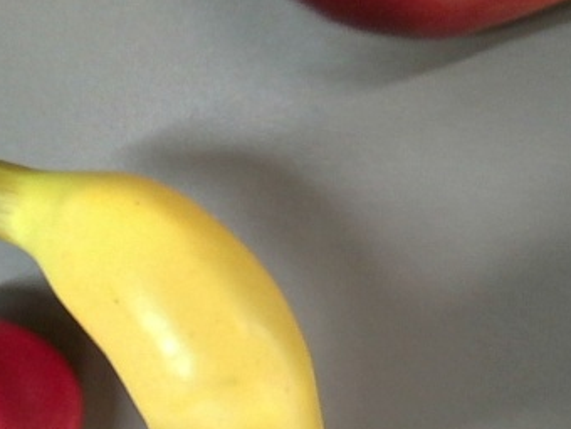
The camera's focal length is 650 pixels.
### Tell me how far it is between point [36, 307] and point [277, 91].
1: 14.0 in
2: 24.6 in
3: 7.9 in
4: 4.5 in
4

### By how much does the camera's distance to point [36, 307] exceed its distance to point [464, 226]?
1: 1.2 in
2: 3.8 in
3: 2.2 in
1

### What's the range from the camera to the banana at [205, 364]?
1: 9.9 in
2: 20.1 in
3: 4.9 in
3

